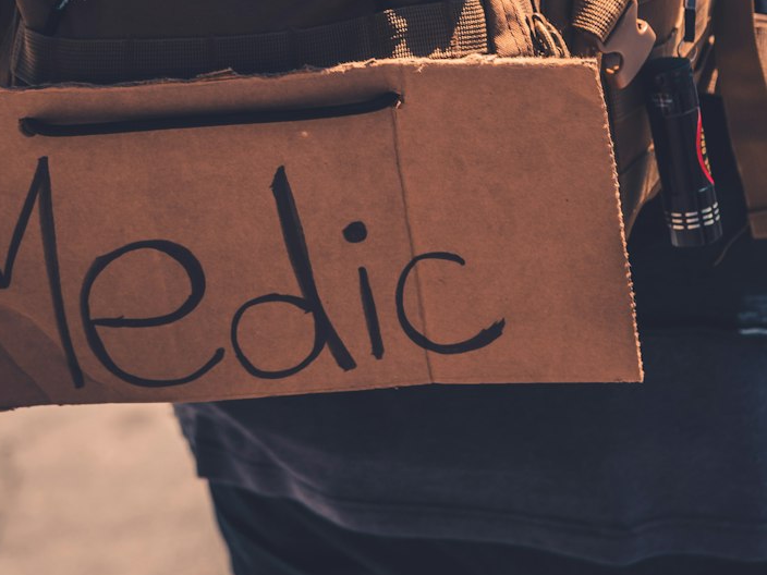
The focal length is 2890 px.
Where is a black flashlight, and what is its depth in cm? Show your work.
Position in the image: (682, 154)
Endpoints: (665, 58), (697, 246)
Span in pixels = sqrt((697 - 665)^2 + (246 - 58)^2) = 191 px
True span ≈ 9.2 cm
Distance = focal length * true span / span in pixels = 2890 * 9.2 / 191 = 139.2 cm
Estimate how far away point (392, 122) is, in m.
1.33
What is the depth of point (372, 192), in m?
1.34
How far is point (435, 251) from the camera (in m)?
1.35
